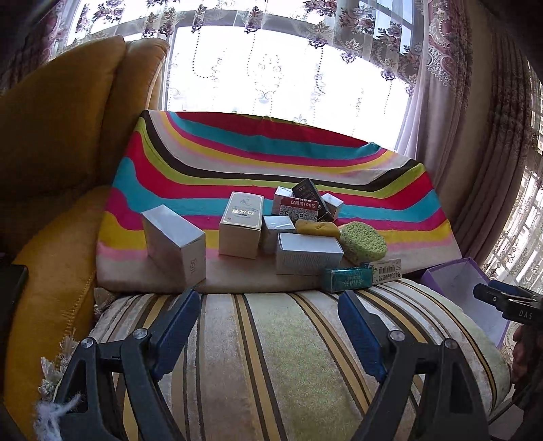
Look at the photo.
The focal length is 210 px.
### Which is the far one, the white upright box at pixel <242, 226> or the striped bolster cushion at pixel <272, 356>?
white upright box

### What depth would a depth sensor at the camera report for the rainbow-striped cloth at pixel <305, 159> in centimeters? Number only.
70.2

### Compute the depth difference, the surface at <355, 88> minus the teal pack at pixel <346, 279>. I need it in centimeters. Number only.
38.5

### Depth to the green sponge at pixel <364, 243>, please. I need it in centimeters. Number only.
27.8

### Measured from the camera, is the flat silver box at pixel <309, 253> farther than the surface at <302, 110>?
no

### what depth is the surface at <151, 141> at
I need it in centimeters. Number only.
36.8

